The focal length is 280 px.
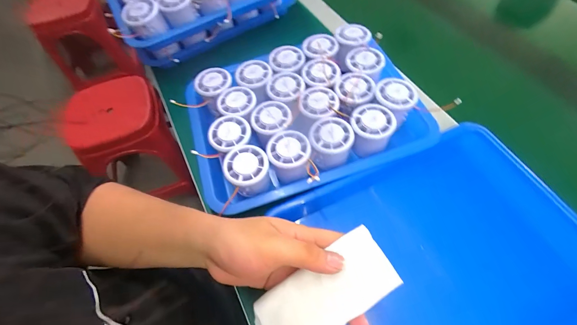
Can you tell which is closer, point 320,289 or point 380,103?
point 320,289

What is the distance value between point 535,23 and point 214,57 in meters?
1.298

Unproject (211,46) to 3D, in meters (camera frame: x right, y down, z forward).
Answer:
(-0.152, -0.230, 0.551)

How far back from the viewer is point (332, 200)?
0.366 m

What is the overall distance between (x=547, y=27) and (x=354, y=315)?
4.756ft

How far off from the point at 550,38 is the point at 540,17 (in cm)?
9.6

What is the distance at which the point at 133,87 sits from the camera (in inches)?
27.50

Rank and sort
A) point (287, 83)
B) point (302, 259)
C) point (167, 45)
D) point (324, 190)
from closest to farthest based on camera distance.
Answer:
point (302, 259) → point (324, 190) → point (287, 83) → point (167, 45)

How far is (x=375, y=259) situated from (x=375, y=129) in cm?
17.3

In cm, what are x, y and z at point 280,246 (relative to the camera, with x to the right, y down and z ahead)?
(-0.7, 7.1, 23.5)

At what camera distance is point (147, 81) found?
0.695 metres

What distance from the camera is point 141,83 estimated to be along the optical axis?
70.0cm

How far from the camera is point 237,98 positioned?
40.7cm

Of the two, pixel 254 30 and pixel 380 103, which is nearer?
pixel 380 103

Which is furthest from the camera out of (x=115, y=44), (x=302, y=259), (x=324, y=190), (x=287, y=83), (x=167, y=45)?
(x=115, y=44)

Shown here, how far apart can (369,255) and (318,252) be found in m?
0.044

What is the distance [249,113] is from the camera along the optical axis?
39.5 cm

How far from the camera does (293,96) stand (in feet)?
1.328

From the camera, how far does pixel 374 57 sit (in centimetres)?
41.5

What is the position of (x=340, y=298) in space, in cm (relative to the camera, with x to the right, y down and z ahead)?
(4.6, 11.9, 24.4)

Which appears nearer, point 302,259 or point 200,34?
point 302,259

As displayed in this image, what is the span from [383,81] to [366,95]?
0.108 feet

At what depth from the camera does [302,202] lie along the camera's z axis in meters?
0.356
